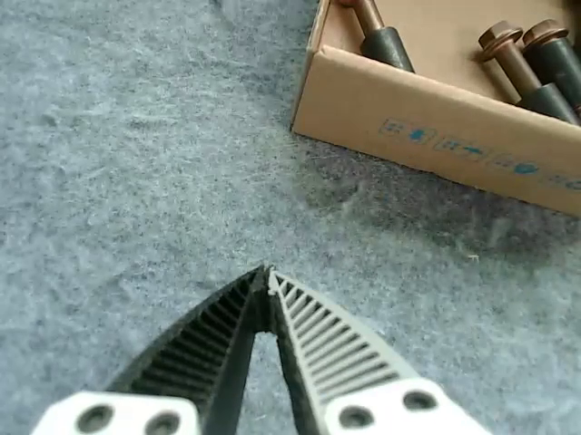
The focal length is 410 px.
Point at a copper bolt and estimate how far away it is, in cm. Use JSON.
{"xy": [499, 40], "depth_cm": 19.0}
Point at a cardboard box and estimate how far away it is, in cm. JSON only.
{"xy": [440, 120], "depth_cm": 14.3}
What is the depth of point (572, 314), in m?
0.168
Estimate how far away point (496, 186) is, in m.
0.175
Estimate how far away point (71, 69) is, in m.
0.177
